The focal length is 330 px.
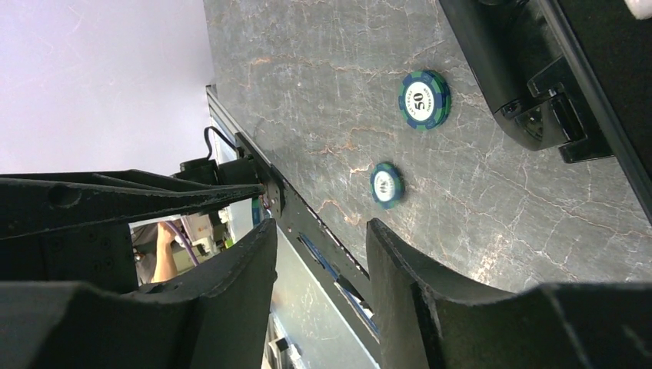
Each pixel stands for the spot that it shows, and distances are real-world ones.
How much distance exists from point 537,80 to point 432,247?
17.2 centimetres

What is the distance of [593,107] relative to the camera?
0.102 meters

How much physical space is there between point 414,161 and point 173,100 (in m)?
0.668

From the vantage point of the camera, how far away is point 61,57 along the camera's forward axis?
601 mm

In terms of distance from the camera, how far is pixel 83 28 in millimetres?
596

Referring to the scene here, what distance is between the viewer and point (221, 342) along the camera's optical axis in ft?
0.209

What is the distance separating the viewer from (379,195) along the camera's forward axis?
0.301m

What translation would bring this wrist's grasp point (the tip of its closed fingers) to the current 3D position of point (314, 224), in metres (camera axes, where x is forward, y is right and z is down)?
(0.311, -0.013, 0.037)

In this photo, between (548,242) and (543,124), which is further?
(548,242)

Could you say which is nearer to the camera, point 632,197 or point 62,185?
point 62,185

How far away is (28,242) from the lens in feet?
0.422

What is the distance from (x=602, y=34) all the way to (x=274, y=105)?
0.401 m

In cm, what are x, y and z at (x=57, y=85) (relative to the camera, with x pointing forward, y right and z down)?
(61.9, -50.2, -18.8)

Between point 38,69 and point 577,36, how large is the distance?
0.787 meters

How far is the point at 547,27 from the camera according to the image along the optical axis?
152mm

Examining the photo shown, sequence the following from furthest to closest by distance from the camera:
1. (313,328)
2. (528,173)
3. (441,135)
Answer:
1. (313,328)
2. (441,135)
3. (528,173)

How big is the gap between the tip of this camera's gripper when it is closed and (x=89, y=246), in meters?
0.109

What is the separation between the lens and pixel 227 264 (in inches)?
3.59

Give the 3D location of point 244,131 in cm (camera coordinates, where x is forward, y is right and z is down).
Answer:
(61.4, -14.7, -10.1)

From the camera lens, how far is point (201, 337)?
0.180 feet

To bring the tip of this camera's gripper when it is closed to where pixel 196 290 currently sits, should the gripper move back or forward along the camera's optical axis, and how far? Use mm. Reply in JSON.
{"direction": "back", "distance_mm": 80}

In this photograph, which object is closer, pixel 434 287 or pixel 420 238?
pixel 434 287

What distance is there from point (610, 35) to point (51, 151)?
33.80 inches

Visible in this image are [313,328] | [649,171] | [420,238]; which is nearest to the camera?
[649,171]

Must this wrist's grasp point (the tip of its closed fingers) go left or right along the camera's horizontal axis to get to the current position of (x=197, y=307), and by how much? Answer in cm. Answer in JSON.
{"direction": "left", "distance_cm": 1.9}

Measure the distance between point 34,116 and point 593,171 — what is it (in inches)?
32.83

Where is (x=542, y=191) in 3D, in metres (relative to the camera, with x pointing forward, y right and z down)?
(0.178, 0.117, 0.003)
